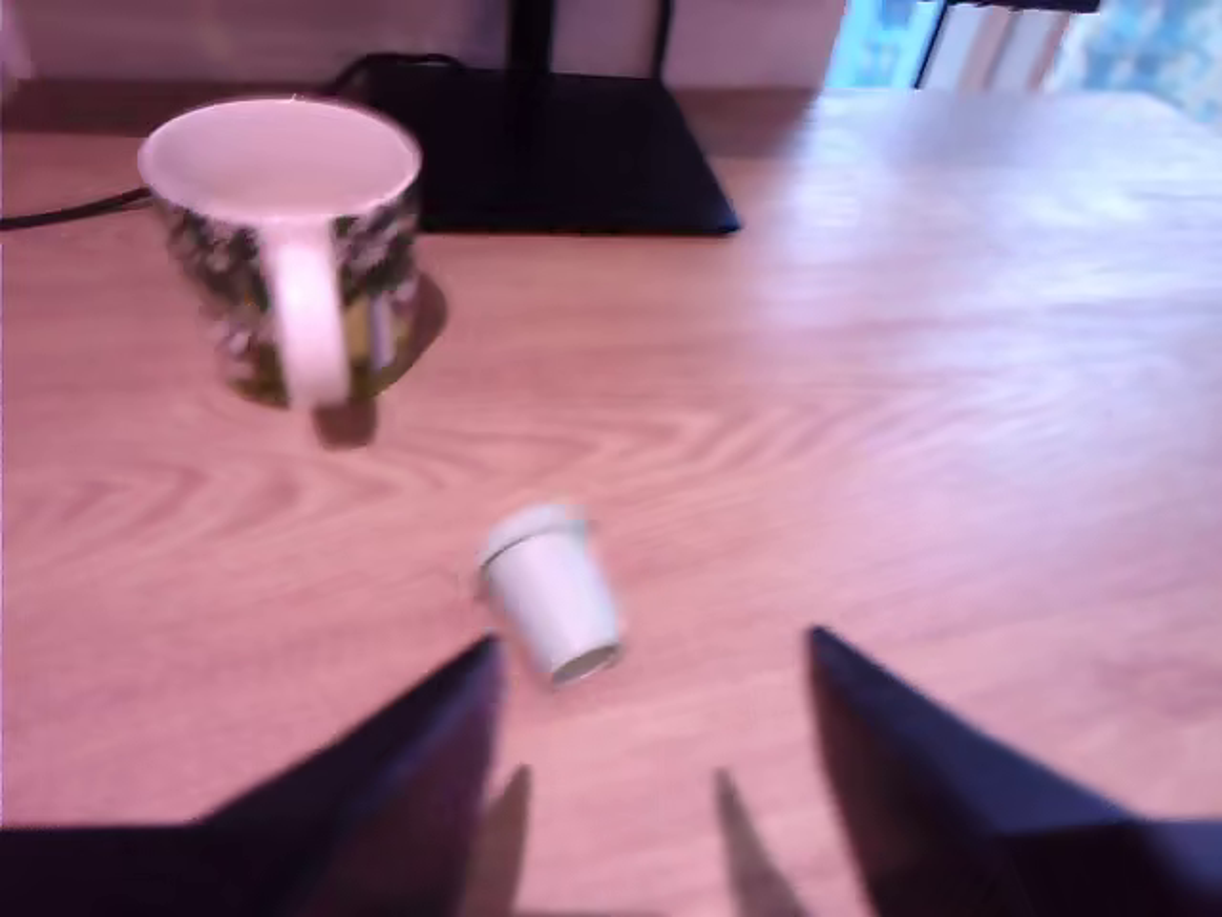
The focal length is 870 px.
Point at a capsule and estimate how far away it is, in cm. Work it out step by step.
Position in the image: (550, 595)
Endpoints: (515, 515), (578, 679)
Apparent span = √((578 - 515)² + (679 - 515)²) = 176 px
Actual span ≈ 5.0 cm
Depth = focal length · actual span / apparent span = 870 · 5.0 / 176 = 24.7 cm
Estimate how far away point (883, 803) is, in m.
0.101
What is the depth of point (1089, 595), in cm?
29.8
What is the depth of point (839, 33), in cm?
59.3
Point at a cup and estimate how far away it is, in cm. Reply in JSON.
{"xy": [289, 251], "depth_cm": 25.8}
